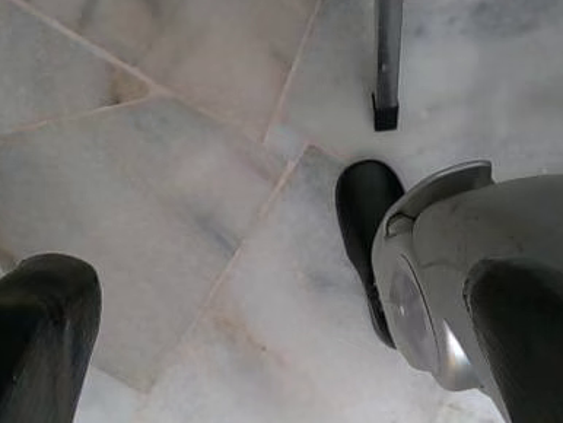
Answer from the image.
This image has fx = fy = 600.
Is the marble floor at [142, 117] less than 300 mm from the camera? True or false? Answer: False.
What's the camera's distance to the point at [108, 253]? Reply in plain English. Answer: 634 mm.
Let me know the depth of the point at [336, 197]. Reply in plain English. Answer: 610 mm.
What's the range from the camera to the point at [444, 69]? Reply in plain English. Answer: Its depth is about 588 mm.
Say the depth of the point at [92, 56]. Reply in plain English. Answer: 610 mm.
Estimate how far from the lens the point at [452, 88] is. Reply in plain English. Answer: The point at [452, 88] sits about 590 mm away.
